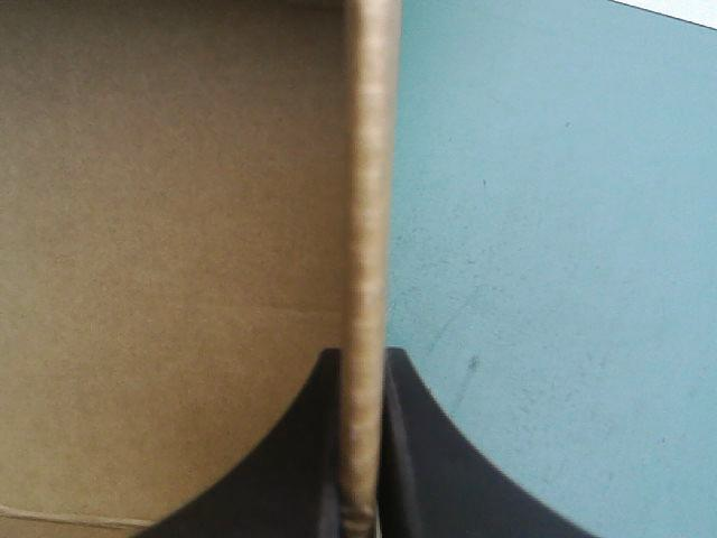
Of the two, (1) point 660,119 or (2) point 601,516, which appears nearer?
(2) point 601,516

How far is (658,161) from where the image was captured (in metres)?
0.45

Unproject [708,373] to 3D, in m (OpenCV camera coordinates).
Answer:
(0.247, 0.092, 0.393)

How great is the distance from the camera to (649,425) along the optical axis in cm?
38.3

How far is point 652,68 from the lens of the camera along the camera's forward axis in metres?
0.48

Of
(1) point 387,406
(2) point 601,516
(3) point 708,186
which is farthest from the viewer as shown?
(3) point 708,186

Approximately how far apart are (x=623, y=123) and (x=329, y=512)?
1.558 feet

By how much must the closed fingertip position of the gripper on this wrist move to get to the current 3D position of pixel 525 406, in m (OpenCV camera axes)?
(0.117, 0.082, 0.268)

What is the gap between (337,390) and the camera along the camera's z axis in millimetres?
98

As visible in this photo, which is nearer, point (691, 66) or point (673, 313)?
point (673, 313)

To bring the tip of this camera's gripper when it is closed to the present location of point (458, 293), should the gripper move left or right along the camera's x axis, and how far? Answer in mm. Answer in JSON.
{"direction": "right", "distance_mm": 76}

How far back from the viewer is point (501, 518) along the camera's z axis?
0.06 metres

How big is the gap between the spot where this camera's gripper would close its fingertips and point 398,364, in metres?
0.01

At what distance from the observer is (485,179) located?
1.479 feet

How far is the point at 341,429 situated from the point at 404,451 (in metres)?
0.01

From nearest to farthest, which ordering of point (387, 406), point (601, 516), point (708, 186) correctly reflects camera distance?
point (387, 406), point (601, 516), point (708, 186)

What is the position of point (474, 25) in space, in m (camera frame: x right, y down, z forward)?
(0.106, -0.197, 0.504)

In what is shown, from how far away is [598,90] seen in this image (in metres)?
0.47

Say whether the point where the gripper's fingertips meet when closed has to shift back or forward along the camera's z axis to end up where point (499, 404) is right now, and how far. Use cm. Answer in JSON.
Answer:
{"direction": "forward", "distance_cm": 26.9}

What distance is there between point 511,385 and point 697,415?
4.95 inches

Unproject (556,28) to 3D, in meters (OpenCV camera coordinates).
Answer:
(0.178, -0.192, 0.499)

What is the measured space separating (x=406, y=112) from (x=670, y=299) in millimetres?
252

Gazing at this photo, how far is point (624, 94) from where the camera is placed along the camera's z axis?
47.2cm

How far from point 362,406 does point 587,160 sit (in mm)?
419

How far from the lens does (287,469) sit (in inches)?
2.94

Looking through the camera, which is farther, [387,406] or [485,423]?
[485,423]

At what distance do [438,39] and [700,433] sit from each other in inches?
14.63
